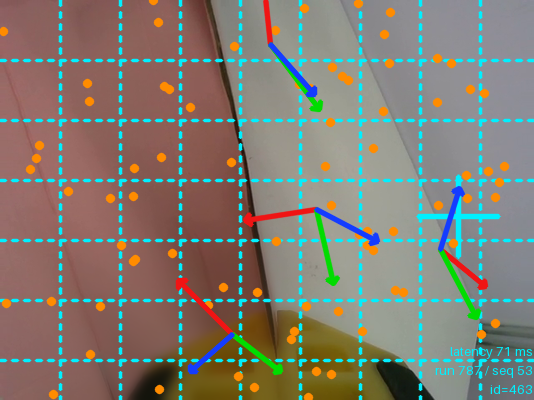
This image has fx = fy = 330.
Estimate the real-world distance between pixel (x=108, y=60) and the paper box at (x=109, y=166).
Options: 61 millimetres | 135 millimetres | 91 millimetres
61 millimetres
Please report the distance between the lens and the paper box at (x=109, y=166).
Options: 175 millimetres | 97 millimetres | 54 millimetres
175 millimetres
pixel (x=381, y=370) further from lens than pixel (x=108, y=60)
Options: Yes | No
No
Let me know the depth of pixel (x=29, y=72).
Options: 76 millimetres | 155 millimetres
155 millimetres
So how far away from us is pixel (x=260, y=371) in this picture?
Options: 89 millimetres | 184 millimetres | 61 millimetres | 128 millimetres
61 millimetres
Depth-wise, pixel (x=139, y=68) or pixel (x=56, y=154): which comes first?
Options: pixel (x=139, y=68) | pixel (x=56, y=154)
pixel (x=56, y=154)
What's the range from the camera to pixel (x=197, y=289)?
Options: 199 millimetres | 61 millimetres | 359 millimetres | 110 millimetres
199 millimetres
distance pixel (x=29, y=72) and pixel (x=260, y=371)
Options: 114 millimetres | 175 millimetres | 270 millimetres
175 millimetres
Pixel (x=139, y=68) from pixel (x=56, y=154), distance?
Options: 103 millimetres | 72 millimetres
72 millimetres
